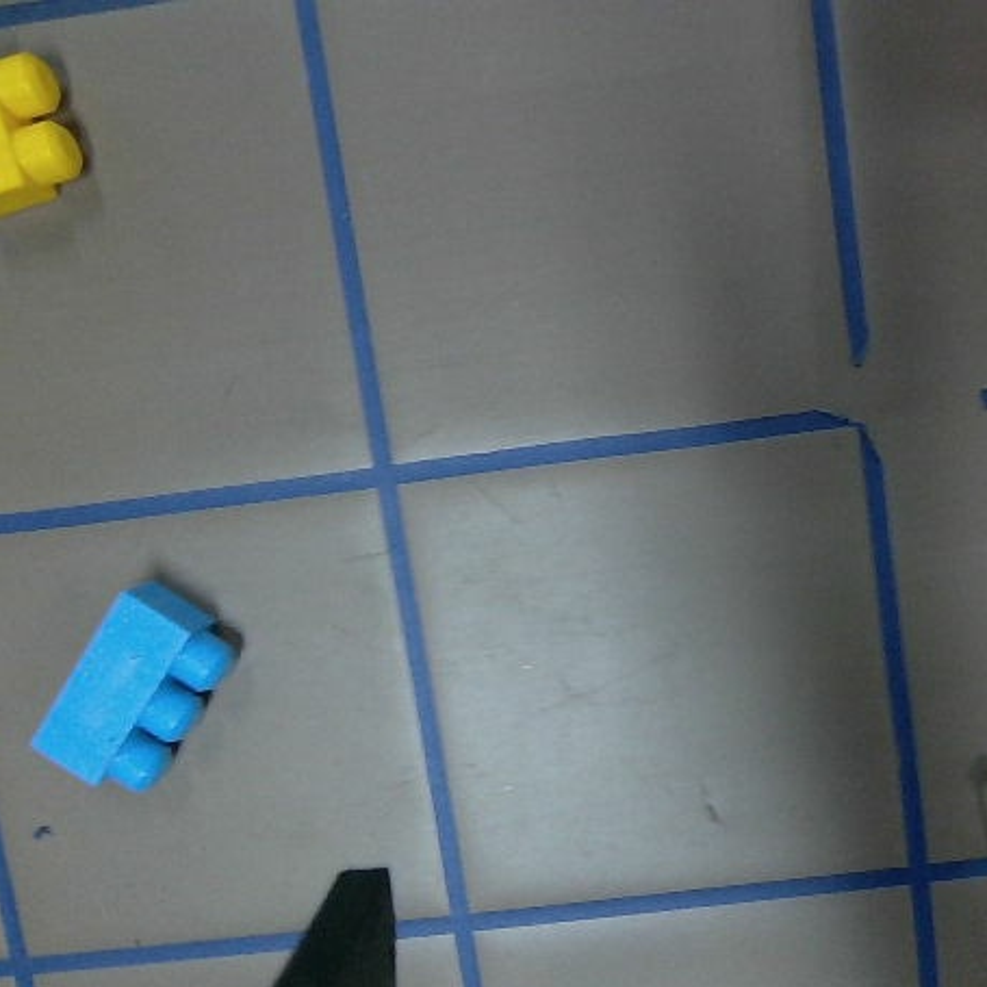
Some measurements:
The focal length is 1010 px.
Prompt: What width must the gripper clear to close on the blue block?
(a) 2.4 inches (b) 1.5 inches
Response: (a)

